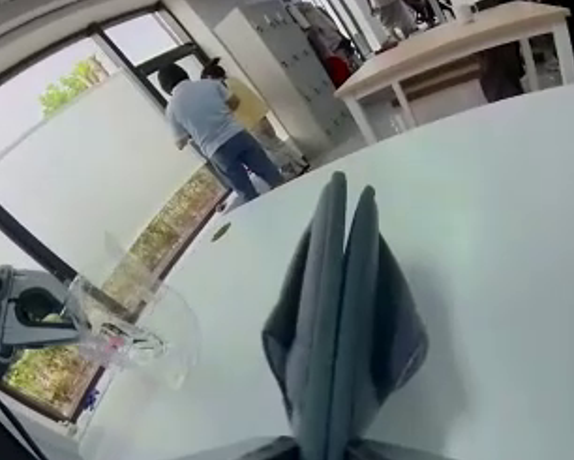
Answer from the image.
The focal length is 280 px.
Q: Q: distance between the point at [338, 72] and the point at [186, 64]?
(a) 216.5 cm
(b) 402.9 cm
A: a
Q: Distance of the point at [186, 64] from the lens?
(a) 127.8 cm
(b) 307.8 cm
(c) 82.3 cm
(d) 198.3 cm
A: b
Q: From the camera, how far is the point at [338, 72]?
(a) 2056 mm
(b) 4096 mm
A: b
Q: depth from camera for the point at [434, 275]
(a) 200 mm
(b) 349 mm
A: a
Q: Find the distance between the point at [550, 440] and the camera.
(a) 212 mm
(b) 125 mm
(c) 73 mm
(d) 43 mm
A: c
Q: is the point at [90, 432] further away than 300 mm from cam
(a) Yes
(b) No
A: a
